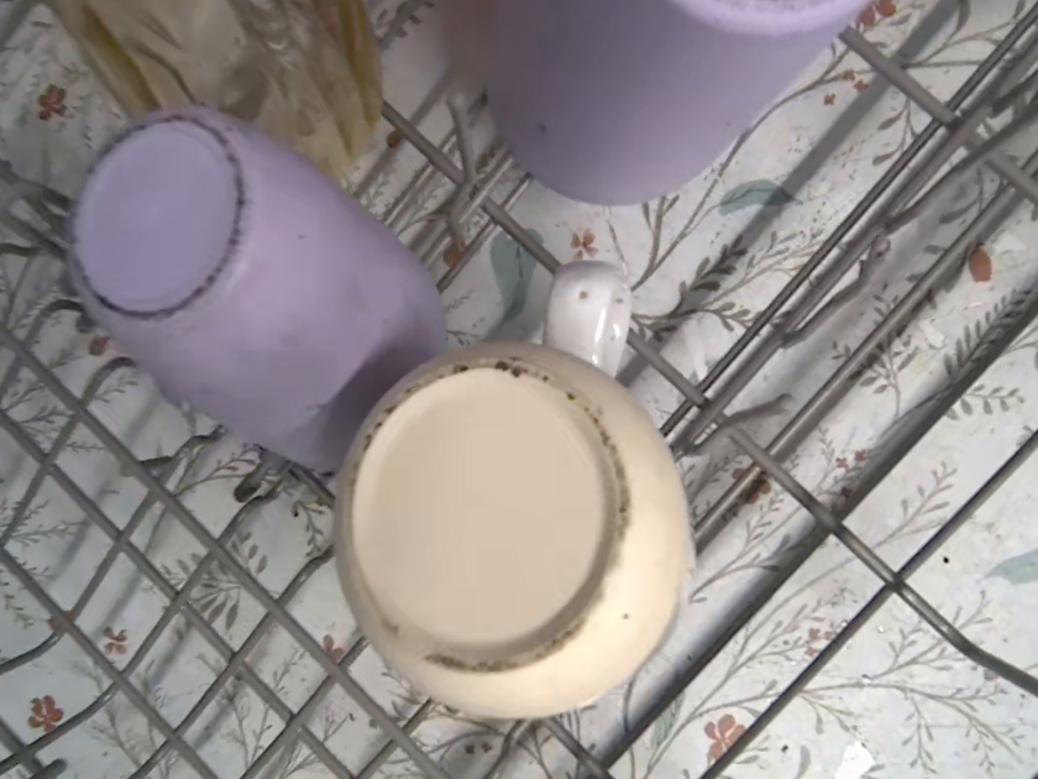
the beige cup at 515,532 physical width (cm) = 8
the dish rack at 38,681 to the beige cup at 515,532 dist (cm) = 26
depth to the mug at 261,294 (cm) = 18
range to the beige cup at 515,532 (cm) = 19
